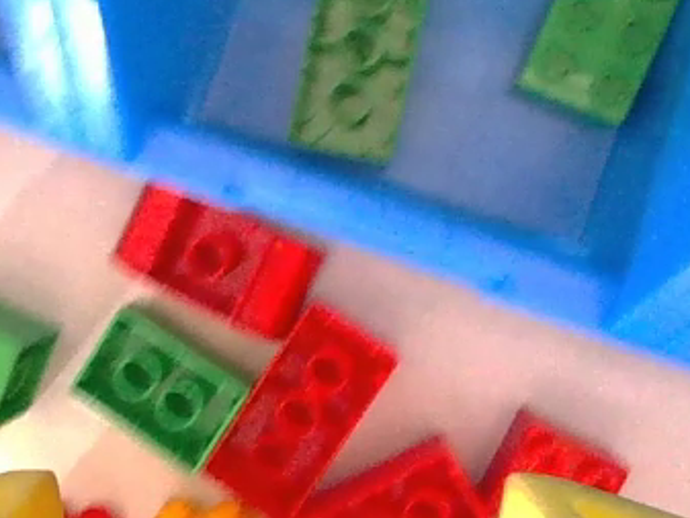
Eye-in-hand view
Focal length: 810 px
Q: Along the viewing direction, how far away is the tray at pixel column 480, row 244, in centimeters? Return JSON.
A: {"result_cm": 20.6}
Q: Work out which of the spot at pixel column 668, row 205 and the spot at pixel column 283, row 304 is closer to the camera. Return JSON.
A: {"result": "spot at pixel column 668, row 205"}
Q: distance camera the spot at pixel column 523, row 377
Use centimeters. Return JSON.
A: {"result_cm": 26.3}
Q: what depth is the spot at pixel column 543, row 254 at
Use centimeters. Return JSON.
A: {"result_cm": 20.6}
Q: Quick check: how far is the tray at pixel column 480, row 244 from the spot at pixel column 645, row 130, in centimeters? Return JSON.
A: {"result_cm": 6.3}
